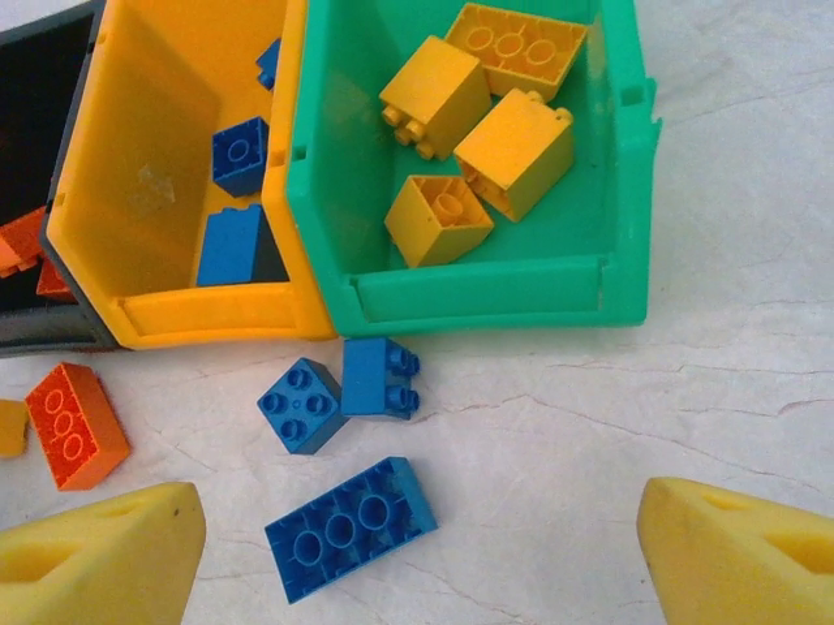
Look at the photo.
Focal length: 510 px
(1) Judging by the image, how wide do you think the long blue brick at (349, 527) is (centimetres)? Digits only.
Solution: 3.1
(2) ok so the yellow-orange bin at (145, 169) and the green bin at (482, 293), which one is further away from the camera in this shot
Solution: yellow-orange bin
(3) What would the long blue brick at (349, 527) measure tip to tip (centimetres)? Digits only.
Solution: 6.7
